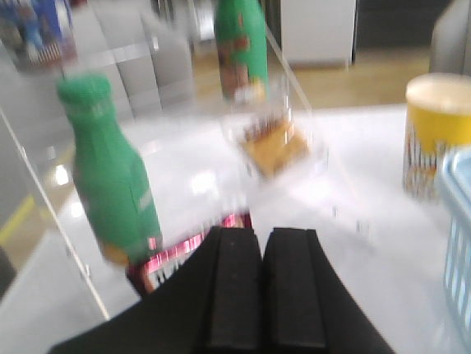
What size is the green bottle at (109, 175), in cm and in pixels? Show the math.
Real size ≈ 19.3 cm
Edge pixels: (77, 76), (138, 262)
Size in the image = √((138 − 77)² + (262 − 76)²) = 196 px
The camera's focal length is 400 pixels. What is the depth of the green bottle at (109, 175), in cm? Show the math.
Distance from the camera = focal length × real size / size in the image = 400 × 19.3 / 196 = 39.4 cm
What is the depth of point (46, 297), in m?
0.537
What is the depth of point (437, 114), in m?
0.554
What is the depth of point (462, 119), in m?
0.546
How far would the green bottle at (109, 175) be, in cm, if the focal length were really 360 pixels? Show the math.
Distance from the camera = focal length × real size / size in the image = 360 × 19.3 / 196 = 35.4 cm
